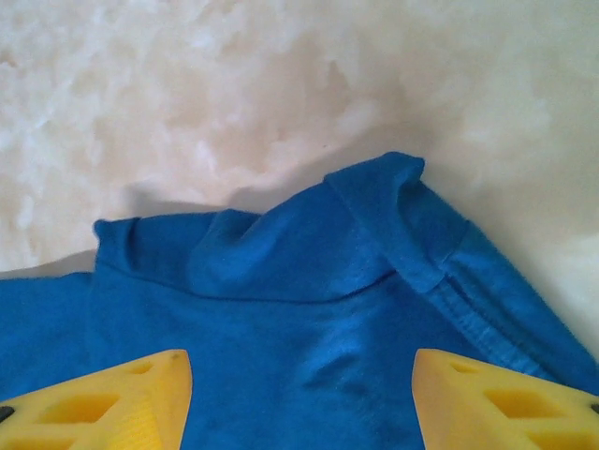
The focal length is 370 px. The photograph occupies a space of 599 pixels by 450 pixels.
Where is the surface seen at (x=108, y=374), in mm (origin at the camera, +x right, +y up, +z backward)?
(-40, -30, -76)

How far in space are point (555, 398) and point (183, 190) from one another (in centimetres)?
17.6

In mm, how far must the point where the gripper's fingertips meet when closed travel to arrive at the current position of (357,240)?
62

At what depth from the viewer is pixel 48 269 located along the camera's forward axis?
24.8 cm

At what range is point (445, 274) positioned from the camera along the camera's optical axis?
128 millimetres

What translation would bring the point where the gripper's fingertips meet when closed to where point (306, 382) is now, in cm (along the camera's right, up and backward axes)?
(0.2, -3.0, -6.3)

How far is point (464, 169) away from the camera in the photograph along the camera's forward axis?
0.457ft

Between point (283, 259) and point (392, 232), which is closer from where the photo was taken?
point (392, 232)

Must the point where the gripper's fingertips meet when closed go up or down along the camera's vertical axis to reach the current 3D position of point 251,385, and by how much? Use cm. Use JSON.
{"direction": "down", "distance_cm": 3.6}

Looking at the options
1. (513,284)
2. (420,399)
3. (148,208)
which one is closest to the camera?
(420,399)

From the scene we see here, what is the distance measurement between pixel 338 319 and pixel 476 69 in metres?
0.108

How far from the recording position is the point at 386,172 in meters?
0.134

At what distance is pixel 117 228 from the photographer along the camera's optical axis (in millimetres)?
188

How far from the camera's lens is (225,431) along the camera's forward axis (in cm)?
17.7

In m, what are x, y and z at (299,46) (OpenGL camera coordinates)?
(0.000, 0.081, -0.163)

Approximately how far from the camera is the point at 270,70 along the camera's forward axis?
169mm

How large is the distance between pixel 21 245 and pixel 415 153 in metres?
0.270

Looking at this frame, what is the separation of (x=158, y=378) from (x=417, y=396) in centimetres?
6.1

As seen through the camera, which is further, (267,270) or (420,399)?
(267,270)

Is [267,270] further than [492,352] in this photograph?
Yes

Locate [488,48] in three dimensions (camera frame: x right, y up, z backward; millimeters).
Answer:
(69, 66, -133)

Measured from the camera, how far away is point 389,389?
0.476 ft

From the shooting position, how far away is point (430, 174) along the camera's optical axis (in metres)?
0.145

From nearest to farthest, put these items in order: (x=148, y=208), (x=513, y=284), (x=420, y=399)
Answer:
(x=420, y=399), (x=513, y=284), (x=148, y=208)

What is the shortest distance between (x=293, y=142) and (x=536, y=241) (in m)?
0.105

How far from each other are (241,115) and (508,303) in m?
0.137

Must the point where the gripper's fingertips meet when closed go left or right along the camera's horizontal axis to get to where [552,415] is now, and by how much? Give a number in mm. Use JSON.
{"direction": "right", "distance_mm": 44}
